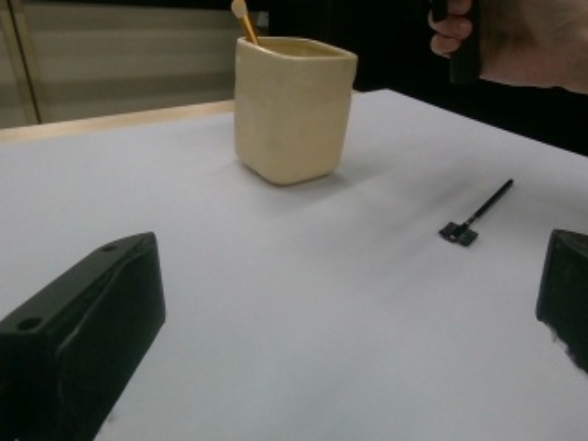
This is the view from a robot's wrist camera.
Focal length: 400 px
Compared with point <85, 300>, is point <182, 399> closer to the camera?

no

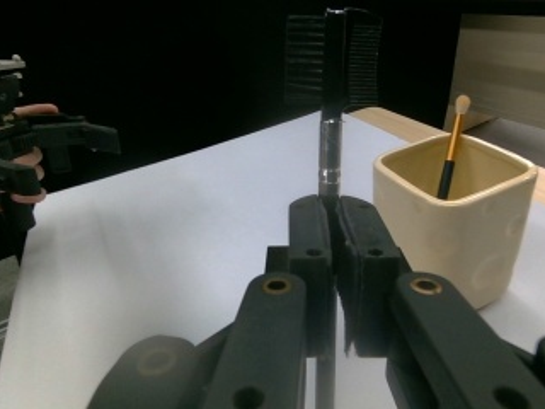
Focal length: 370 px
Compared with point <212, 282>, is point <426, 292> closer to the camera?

yes

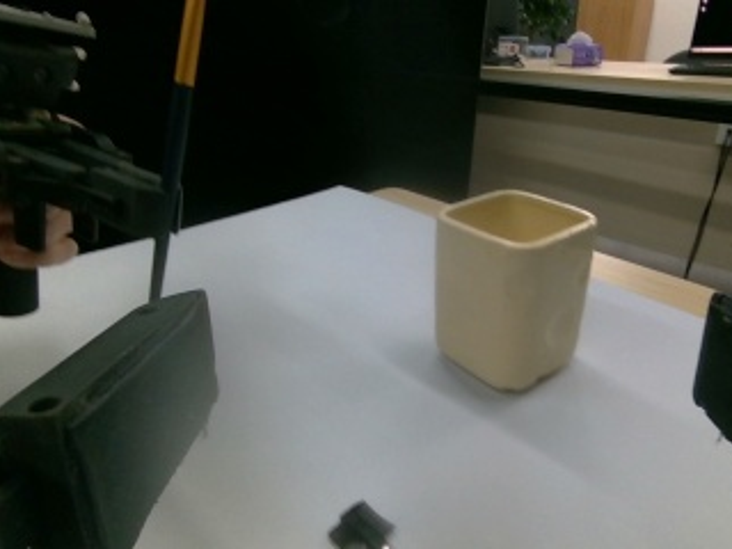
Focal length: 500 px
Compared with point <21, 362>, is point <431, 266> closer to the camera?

no

